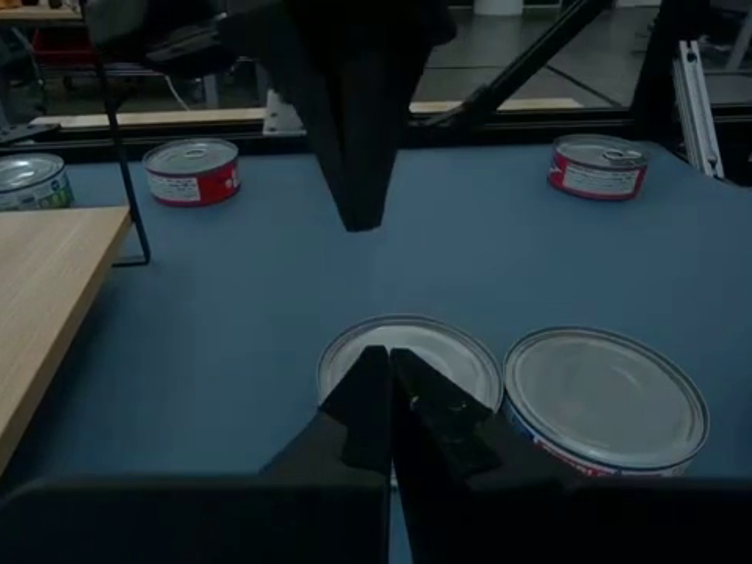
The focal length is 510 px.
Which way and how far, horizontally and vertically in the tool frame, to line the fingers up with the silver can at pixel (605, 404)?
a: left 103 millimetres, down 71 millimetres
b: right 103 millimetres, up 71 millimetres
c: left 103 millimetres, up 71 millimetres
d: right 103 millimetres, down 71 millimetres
d: right 103 millimetres, down 71 millimetres
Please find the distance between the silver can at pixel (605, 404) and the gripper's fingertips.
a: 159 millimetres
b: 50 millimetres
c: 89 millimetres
a: 159 millimetres
